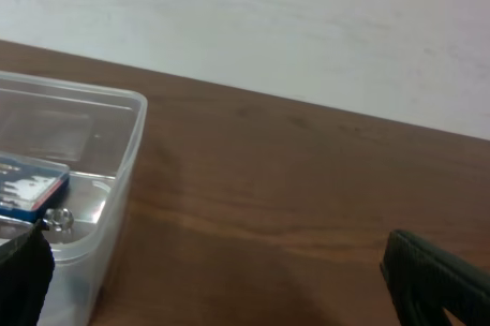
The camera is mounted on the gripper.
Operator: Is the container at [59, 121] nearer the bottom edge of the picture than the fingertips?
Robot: No.
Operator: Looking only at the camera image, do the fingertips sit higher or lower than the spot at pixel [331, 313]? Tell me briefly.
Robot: The fingertips are higher in the camera image.
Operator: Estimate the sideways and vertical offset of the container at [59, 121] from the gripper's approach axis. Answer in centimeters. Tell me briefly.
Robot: Move the gripper 15.4 cm left and 6.1 cm down.
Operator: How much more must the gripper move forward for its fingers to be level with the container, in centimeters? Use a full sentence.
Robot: The fingertips would come level with the container after a forward move of 24.0 cm.
